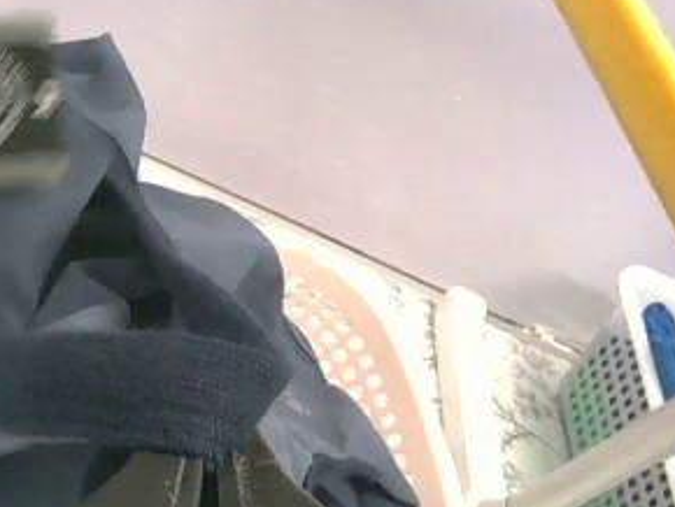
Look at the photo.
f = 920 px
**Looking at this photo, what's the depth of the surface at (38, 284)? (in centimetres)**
17.8 centimetres

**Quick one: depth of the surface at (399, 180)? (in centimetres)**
65.0 centimetres

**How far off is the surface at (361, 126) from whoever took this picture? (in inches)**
24.2 inches

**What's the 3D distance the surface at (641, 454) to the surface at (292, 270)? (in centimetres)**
20.1 centimetres

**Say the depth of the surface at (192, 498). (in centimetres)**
10.4 centimetres

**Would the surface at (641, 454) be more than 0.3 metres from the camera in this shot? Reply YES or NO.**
YES

